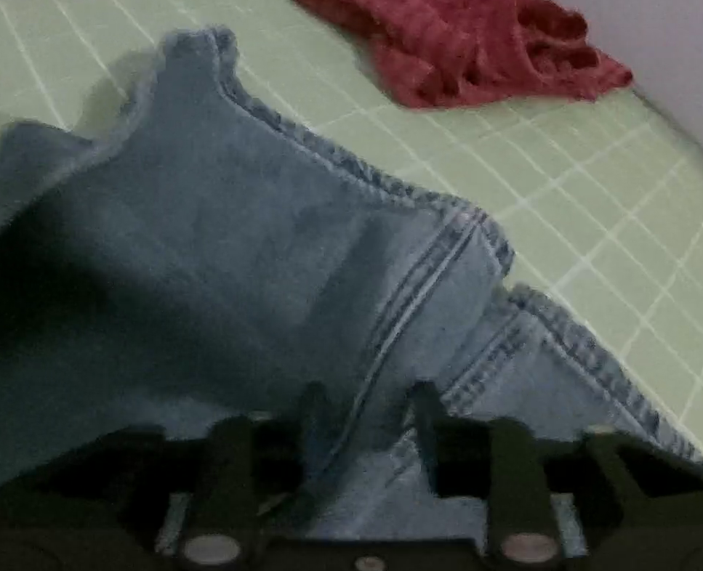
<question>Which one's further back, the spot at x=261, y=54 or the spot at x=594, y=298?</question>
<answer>The spot at x=261, y=54</answer>
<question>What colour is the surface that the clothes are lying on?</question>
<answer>Pale green with white lines</answer>
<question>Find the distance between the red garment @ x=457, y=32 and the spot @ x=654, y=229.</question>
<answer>18.5 centimeters</answer>
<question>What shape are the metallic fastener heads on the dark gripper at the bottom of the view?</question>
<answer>Round or oval</answer>
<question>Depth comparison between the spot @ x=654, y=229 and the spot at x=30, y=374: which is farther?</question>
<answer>The spot @ x=654, y=229</answer>
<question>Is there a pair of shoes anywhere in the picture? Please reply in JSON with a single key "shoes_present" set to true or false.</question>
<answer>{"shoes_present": false}</answer>
